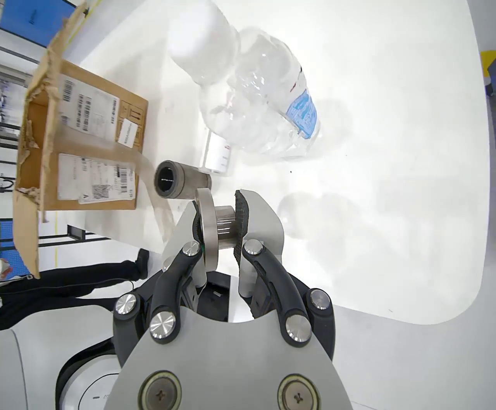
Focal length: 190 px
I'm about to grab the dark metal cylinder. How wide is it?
Approx. 0.047 m.
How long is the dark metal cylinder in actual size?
Approx. 0.080 m.
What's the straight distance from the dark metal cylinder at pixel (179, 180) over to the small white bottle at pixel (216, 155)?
Approx. 0.059 m.
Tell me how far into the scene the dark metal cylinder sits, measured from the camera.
Approx. 0.241 m.
